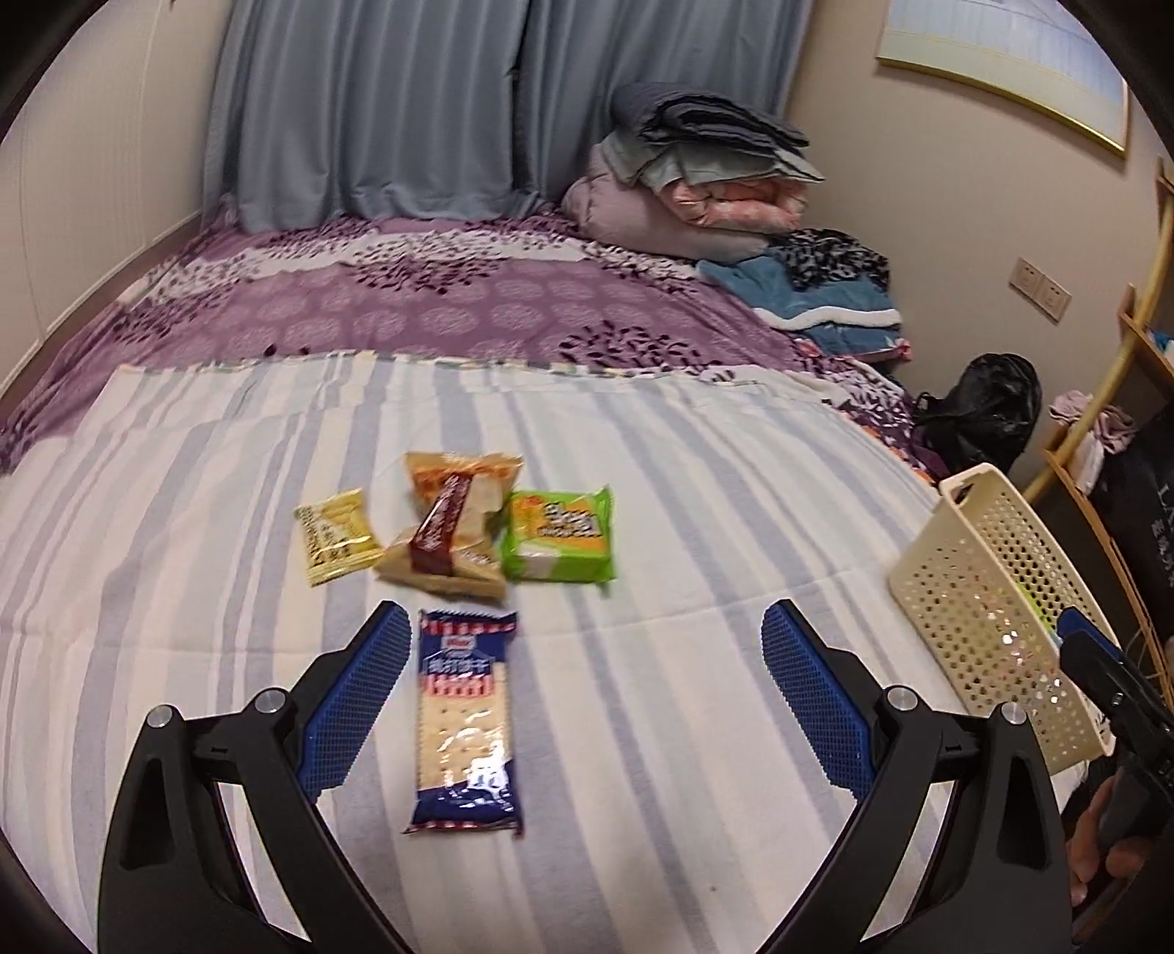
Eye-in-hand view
Question: In the robot's view, is the green pack at 559,533 narrower than 11 cm?
Answer: yep

Question: How do I get the green pack at 559,533 to the location of the blue cracker pack at 464,718? Answer in camera directions: left/right, up/down, forward/back. Measure in centimeters.
Answer: left 4.2, down 8.0, back 8.9

Question: Which direction on screen, down or up, brings the brown-and-orange pack at 450,521 to the blue cracker pack at 464,718?
Answer: down

